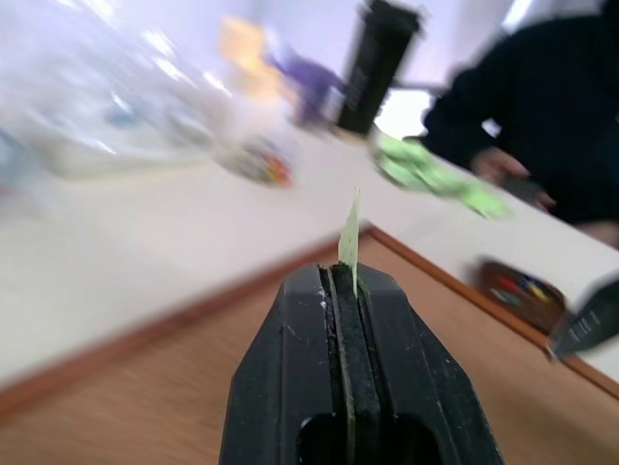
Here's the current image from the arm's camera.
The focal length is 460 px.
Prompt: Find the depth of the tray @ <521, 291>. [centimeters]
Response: 43.0 cm

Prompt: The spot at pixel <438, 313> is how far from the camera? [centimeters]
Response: 36.5 cm

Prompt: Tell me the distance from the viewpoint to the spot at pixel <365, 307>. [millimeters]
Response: 74 mm

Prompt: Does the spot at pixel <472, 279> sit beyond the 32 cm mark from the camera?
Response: yes

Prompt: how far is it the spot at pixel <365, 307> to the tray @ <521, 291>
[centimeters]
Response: 40.6 cm

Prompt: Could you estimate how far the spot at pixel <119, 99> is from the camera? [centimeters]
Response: 39.6 cm

